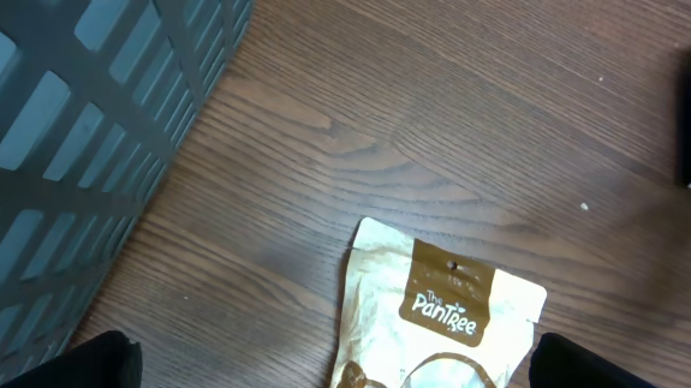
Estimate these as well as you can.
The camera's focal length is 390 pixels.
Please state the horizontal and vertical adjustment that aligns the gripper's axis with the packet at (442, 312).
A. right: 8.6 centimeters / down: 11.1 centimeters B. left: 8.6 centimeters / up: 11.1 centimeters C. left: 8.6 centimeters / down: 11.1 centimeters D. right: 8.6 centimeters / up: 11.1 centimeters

A

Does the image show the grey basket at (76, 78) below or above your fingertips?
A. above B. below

A

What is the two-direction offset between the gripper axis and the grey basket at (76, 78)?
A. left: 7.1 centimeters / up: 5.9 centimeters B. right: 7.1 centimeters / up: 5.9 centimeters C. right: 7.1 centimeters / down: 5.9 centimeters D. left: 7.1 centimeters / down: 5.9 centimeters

A

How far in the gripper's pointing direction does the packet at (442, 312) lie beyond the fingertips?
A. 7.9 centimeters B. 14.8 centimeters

B

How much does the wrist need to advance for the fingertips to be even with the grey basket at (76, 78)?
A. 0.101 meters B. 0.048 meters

B

